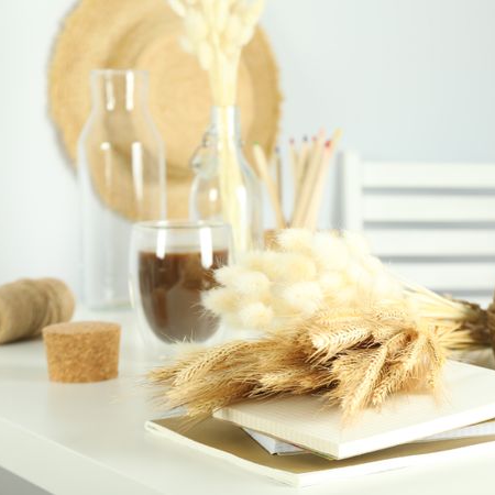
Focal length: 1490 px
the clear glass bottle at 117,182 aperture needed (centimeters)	8.9
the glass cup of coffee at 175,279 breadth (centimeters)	7.1
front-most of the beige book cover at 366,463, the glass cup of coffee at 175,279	beige book cover
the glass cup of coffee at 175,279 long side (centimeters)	11.3
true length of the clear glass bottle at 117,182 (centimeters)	25.1
